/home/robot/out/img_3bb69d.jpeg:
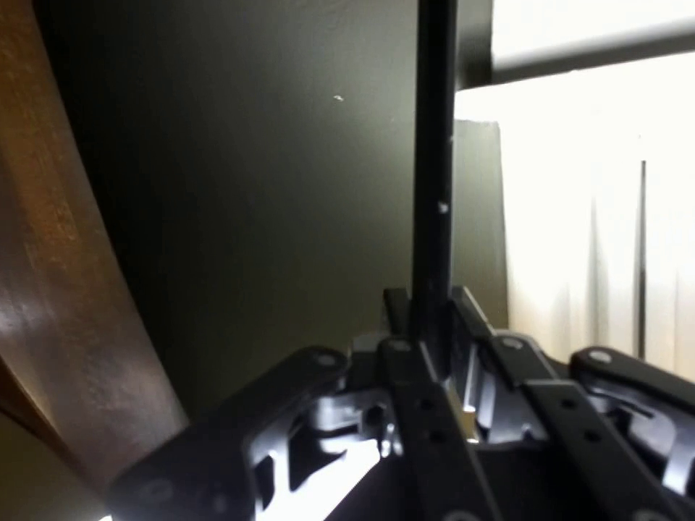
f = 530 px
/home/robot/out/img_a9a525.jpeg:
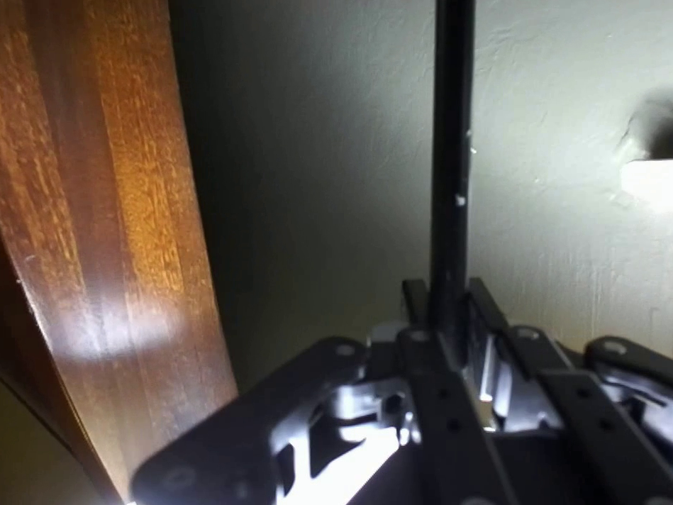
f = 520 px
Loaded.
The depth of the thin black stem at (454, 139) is 145 millimetres.
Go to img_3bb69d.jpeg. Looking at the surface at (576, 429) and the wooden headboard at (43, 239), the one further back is the wooden headboard at (43, 239).
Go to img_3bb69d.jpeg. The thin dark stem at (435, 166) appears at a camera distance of 146 millimetres.
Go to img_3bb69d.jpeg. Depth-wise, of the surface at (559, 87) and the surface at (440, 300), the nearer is the surface at (440, 300).
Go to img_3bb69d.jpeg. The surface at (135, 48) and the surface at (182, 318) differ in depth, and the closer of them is the surface at (135, 48).
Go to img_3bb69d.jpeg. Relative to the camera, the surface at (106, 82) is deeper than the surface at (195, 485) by 590 millimetres.
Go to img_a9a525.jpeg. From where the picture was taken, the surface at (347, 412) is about 121 millimetres away.
